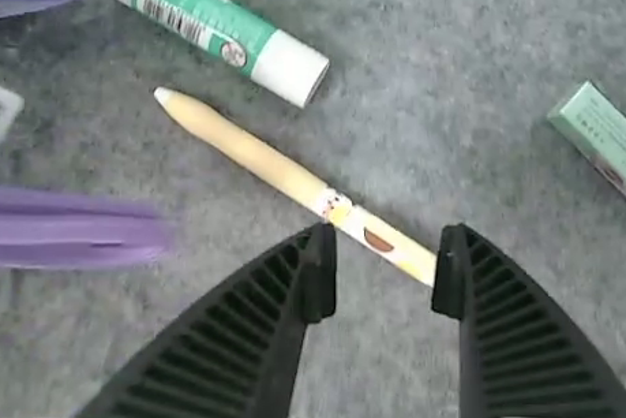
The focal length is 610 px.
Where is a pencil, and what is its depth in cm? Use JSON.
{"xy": [287, 178], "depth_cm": 22.2}
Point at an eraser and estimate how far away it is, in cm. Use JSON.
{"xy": [619, 155], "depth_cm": 22.9}
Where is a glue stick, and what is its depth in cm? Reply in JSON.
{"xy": [210, 22], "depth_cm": 21.4}
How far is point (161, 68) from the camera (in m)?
0.227
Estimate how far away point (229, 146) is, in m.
0.220
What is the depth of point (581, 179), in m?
0.237
